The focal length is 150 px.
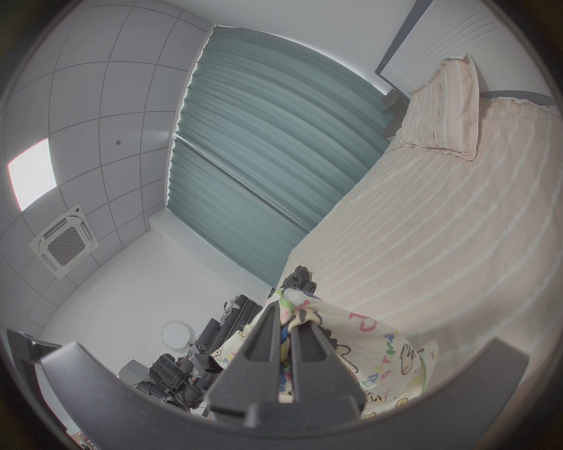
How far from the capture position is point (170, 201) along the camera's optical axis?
2.630 metres

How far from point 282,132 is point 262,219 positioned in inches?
45.75

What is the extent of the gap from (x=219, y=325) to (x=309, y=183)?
7.917ft

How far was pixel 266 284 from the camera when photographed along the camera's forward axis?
2866 millimetres

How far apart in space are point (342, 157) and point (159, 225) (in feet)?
10.535

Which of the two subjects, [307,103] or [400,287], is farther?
[307,103]

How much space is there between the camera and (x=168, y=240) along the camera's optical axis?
2.471 meters

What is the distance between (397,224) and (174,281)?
10.379ft

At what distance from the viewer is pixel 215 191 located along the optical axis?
2.137 m

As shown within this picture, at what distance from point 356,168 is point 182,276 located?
10.543 ft

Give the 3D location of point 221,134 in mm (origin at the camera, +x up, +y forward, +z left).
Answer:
(1141, 1672, 762)

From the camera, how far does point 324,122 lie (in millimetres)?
1315

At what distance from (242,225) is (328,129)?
1.745 metres

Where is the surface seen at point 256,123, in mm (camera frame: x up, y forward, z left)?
(1135, 1497, 283)

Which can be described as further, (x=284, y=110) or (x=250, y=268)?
(x=250, y=268)

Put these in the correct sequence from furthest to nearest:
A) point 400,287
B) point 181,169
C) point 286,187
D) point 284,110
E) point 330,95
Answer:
point 181,169 > point 286,187 > point 284,110 > point 330,95 > point 400,287

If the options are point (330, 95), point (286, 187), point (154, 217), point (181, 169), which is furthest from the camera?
point (154, 217)

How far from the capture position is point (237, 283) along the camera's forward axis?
259.0cm

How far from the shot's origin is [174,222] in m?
2.660

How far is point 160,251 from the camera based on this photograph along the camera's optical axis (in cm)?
246.9

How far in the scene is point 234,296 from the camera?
2623mm

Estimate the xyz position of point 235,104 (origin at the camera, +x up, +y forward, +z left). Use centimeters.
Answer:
(140.0, 143.2, 53.9)

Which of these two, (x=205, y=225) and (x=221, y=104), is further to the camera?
(x=205, y=225)
